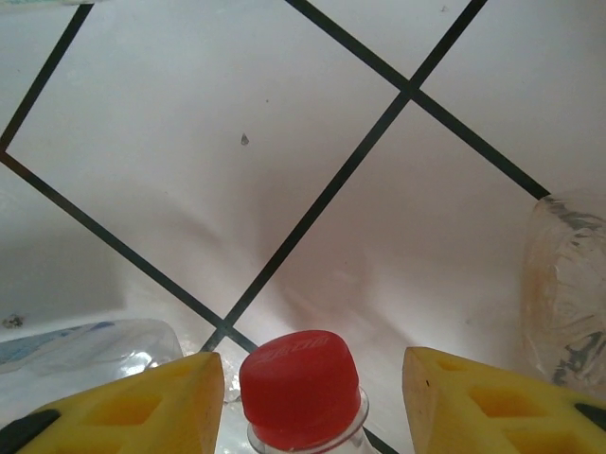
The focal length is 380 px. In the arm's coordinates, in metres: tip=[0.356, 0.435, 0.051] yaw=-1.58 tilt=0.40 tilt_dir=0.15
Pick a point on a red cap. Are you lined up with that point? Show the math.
Red cap: pixel (300, 383)
Spot straight below the gripper: (311, 368)
Error right in the picture ≈ -0.002 m
Error up in the picture ≈ 0.000 m
Picture right, in the arm's axes = (cos(yaw), sin(yaw)) = (cos(-1.58), sin(-1.58)) = (-0.009, -1.000)
Picture up, in the arm's axes = (-sin(yaw), cos(yaw)) = (1.000, -0.009)
Move = error right · picture right + error up · picture up = -0.002 · (-0.009, -1.000) + 0.000 · (1.000, -0.009) = (0.000, 0.002) m
Target = tip + move = (0.356, 0.435) + (0.000, 0.002) = (0.356, 0.437) m
Distance to move = √(0.000² + 0.002²) = 0.002 m
Lined up (within 0.02 m)? 0.002 < 0.02, so yes
